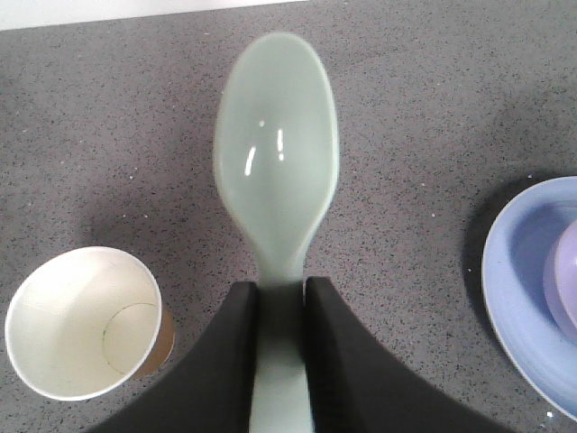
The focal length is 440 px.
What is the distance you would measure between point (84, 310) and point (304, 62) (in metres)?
0.281

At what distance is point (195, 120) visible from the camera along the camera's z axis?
0.475 meters

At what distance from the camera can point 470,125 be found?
1.561ft

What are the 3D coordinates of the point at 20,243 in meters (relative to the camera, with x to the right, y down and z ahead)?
(-0.239, 0.042, 0.420)

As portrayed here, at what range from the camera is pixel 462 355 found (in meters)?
0.384

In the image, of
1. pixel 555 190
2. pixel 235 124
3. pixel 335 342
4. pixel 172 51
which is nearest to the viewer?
pixel 335 342

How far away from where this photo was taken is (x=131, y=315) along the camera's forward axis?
390 millimetres

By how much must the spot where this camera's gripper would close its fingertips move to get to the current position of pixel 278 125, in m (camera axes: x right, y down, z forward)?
(0.000, -0.050, 0.006)

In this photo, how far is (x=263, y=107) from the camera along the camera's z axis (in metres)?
0.128

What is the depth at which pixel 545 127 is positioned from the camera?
0.477m

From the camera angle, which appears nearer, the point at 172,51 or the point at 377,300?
the point at 377,300

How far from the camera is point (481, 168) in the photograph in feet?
1.495

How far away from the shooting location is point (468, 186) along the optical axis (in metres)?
0.447

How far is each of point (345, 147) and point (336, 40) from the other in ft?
0.470

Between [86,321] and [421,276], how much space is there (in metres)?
0.286

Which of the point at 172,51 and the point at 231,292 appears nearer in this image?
the point at 231,292

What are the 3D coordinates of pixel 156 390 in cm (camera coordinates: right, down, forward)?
(-1.9, 3.0, 7.1)

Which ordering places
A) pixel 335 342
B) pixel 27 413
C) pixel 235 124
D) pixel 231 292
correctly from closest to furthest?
1. pixel 335 342
2. pixel 231 292
3. pixel 235 124
4. pixel 27 413

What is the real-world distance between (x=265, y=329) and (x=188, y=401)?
47mm

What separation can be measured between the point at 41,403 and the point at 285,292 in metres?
0.347

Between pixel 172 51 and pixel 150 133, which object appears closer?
pixel 150 133

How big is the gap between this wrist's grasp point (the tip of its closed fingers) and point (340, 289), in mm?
295

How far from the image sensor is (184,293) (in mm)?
402

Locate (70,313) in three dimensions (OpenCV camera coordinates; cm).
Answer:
(-14.5, 8.2, 31.7)

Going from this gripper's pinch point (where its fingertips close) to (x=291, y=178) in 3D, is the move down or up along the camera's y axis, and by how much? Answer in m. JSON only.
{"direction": "up", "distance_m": 0.036}

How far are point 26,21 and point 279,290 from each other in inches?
21.03

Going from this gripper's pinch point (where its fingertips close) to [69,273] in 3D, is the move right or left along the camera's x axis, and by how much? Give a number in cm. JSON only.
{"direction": "left", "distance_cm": 13.6}
